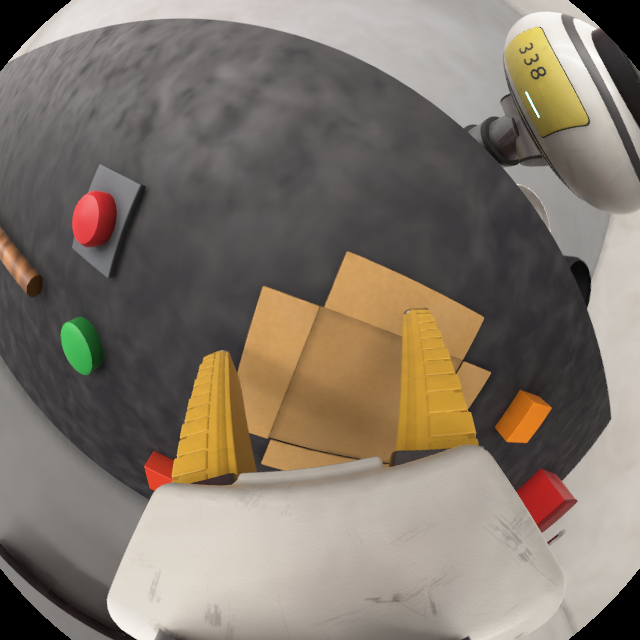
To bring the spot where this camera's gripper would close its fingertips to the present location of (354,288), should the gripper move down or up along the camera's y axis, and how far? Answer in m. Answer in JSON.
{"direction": "up", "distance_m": 0.045}

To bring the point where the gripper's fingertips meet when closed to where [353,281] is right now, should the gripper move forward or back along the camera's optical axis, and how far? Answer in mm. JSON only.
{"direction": "forward", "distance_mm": 25}

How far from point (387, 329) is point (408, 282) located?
0.145 feet

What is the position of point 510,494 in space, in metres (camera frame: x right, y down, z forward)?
(0.034, 0.032, 0.026)

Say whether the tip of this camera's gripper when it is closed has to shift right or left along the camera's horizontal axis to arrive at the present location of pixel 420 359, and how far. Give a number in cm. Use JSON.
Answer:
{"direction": "right", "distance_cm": 4.4}

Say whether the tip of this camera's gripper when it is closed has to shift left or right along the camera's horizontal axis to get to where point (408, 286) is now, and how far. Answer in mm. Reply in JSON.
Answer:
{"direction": "right", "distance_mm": 76}

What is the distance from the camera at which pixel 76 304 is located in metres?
0.20

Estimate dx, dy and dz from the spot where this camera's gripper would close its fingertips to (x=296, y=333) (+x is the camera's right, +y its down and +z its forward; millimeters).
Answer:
(-18, -8, 38)

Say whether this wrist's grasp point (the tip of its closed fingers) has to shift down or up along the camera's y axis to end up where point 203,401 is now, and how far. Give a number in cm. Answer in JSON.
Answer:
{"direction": "down", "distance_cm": 1.8}

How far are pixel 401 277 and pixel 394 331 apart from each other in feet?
0.16

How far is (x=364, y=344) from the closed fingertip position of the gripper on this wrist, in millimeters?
62

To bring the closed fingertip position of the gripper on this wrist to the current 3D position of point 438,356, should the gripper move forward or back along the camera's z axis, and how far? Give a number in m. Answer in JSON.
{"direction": "back", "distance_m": 0.073}

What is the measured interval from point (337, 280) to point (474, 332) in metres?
0.15

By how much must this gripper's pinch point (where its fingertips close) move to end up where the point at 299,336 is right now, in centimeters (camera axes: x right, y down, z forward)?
(-1.6, -0.6, 3.9)

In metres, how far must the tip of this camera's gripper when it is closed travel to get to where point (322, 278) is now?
0.06

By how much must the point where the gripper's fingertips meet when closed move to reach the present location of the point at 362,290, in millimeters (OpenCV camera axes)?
(36, -43, 28)

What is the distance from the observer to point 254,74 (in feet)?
0.44

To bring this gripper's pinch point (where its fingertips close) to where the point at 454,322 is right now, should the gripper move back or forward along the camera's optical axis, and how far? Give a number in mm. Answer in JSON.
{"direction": "forward", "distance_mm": 39}

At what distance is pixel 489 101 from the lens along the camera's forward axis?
0.78 m

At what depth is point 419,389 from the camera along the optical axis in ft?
0.26
